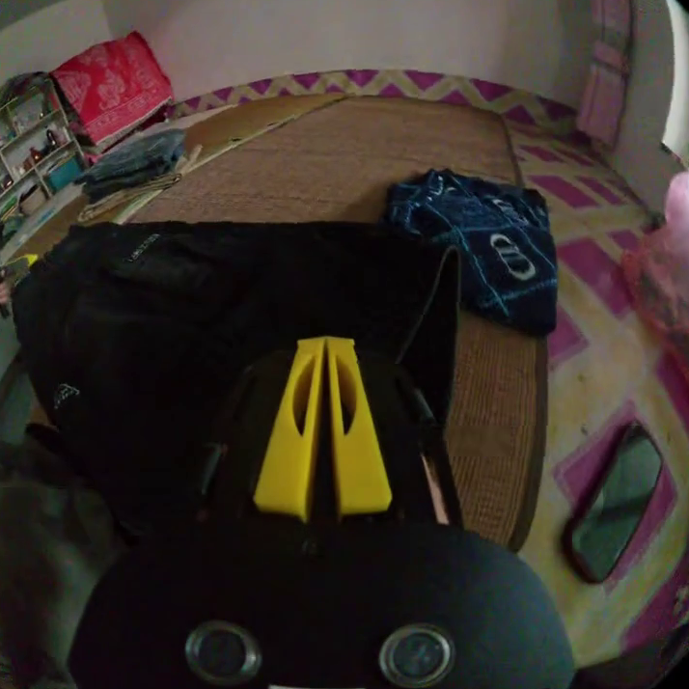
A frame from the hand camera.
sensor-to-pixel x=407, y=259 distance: 32.9 centimetres
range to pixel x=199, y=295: 35.4 centimetres
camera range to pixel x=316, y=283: 33.6 centimetres
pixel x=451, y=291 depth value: 30.6 centimetres
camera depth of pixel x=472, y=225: 36.4 centimetres
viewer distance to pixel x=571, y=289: 36.5 centimetres
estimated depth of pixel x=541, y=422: 25.3 centimetres
